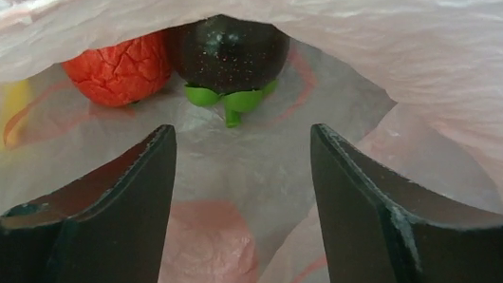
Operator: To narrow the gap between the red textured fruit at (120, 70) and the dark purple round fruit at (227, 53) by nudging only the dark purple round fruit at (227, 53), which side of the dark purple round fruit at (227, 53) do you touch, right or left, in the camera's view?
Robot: right
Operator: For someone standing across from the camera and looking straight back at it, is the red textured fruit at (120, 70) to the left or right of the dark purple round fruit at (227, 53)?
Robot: right
